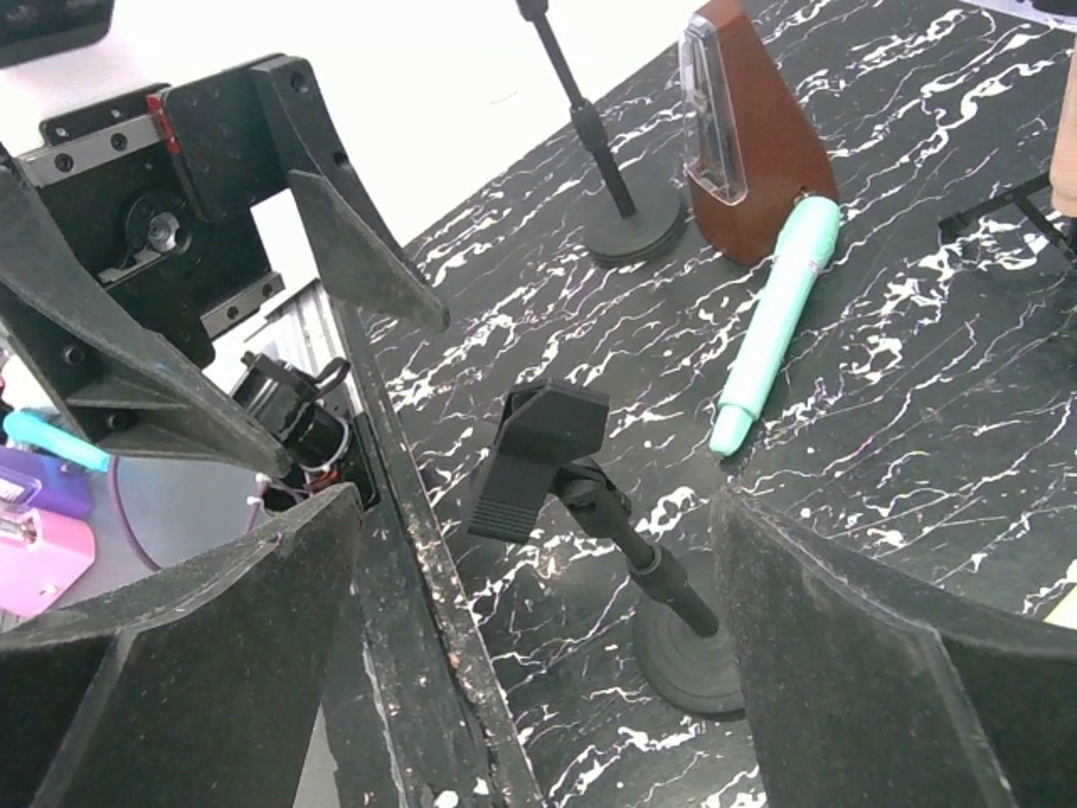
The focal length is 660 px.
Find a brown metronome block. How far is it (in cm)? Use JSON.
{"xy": [753, 150], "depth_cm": 52.1}
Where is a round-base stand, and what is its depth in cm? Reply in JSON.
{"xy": [618, 243], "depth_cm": 66.4}
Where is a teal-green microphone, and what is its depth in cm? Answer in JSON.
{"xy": [810, 234], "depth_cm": 52.9}
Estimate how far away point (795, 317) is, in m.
0.515
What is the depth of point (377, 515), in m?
0.644
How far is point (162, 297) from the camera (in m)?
0.248
